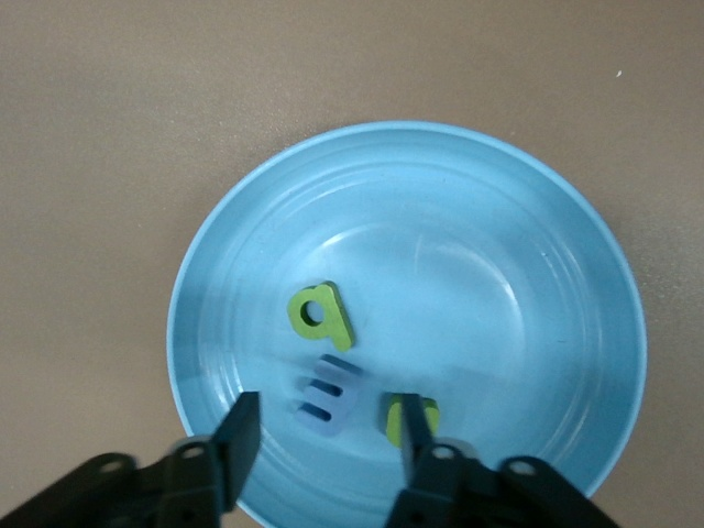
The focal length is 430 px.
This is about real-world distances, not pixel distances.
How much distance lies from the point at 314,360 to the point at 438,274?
0.232 ft

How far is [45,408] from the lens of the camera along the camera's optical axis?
0.733 ft

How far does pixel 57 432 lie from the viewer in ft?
0.739

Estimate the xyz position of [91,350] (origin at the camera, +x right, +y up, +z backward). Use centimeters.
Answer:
(-13.4, -4.1, -21.5)

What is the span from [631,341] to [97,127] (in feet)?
0.818

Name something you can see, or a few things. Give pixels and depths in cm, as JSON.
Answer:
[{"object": "green p-like letter", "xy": [320, 314], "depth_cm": 19.5}, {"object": "blue plate", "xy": [528, 198], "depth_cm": 16.8}]

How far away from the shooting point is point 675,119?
17.4 cm

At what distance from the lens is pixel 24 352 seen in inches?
8.61

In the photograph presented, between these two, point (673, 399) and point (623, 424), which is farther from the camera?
point (673, 399)

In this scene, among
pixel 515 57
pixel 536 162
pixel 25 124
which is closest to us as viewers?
pixel 536 162

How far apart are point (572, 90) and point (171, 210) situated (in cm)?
18.4

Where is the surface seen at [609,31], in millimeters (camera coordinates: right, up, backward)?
(103, 96, -171)

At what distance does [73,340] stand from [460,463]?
7.90 inches

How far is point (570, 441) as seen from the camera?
0.614 ft

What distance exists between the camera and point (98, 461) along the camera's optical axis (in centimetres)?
10.6

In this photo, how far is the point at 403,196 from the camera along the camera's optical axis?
18.1 cm

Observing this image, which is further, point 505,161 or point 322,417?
point 322,417

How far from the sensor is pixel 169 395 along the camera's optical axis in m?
0.216
